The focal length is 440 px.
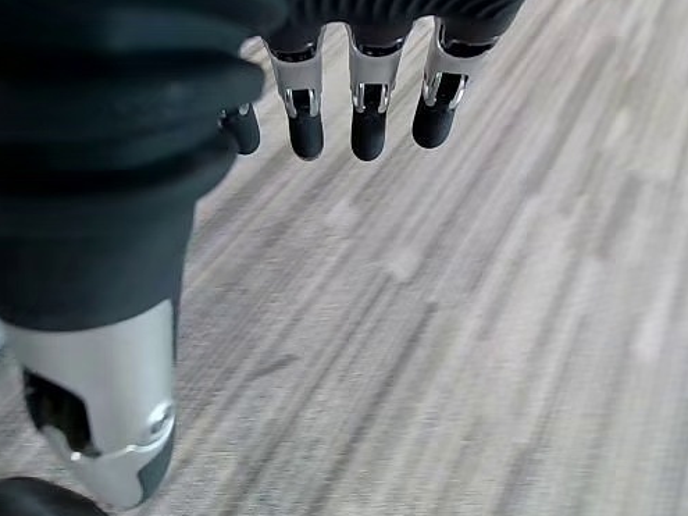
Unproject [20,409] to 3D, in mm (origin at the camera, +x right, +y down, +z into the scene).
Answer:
(-341, 160, 451)

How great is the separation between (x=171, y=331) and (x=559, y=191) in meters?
0.805

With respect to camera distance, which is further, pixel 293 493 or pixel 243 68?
pixel 293 493

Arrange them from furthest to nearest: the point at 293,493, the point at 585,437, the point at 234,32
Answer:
the point at 585,437 > the point at 293,493 > the point at 234,32

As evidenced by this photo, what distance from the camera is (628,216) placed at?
784 millimetres

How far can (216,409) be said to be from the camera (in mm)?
496

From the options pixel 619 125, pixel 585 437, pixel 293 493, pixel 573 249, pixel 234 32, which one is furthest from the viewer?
pixel 619 125

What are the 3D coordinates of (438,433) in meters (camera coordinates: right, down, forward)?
(0.116, 0.216, 0.548)

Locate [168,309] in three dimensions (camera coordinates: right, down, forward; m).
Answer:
(-0.031, 0.009, 0.077)

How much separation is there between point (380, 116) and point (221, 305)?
416 mm

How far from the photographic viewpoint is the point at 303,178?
0.651 metres

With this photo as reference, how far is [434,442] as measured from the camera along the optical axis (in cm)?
54.3

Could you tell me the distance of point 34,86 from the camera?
48mm

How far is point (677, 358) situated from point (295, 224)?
0.606 meters

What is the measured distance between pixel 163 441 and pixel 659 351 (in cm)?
78.1

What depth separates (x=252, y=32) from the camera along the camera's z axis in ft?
0.205

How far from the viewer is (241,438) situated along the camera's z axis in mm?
493

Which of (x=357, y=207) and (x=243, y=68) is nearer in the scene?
(x=243, y=68)

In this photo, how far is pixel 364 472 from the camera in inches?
20.13

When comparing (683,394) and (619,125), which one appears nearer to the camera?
(683,394)

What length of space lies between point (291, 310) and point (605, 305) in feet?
1.586

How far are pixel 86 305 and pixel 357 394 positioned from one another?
50.9 centimetres

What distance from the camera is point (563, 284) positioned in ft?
2.253
